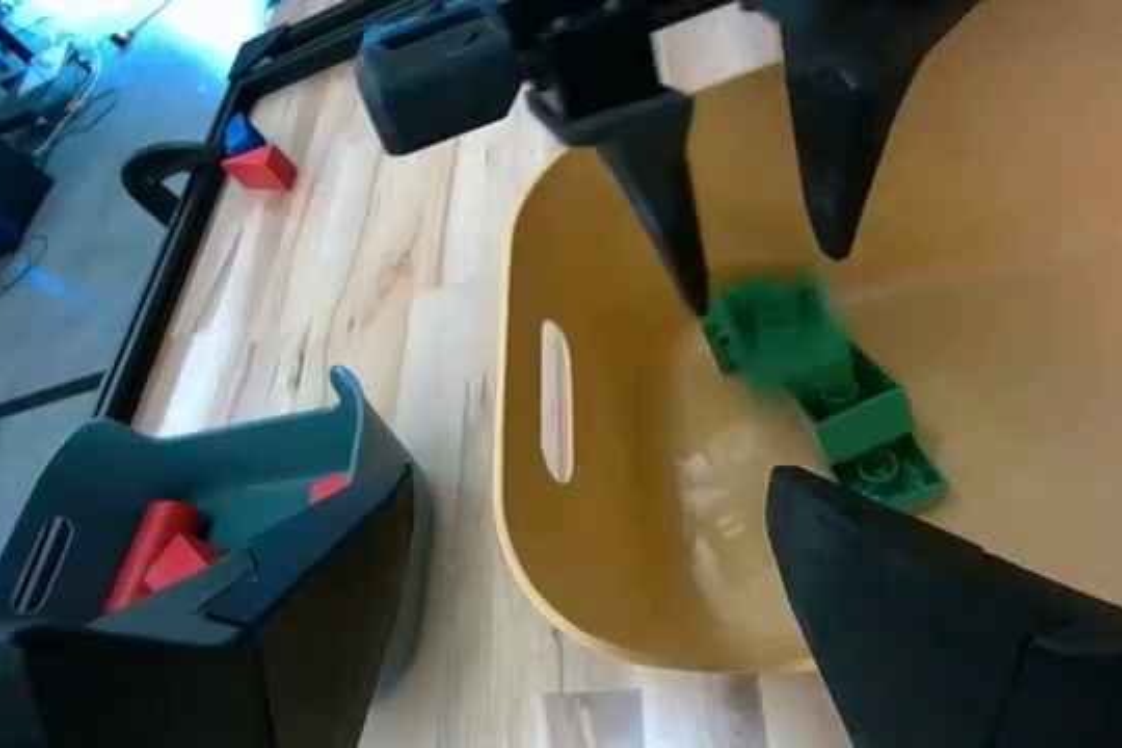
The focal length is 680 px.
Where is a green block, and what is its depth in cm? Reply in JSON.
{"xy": [855, 404], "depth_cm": 24.1}
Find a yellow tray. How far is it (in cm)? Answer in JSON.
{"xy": [1012, 287], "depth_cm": 27.1}
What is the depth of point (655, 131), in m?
0.158
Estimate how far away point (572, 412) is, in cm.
23.6
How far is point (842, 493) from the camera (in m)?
0.090
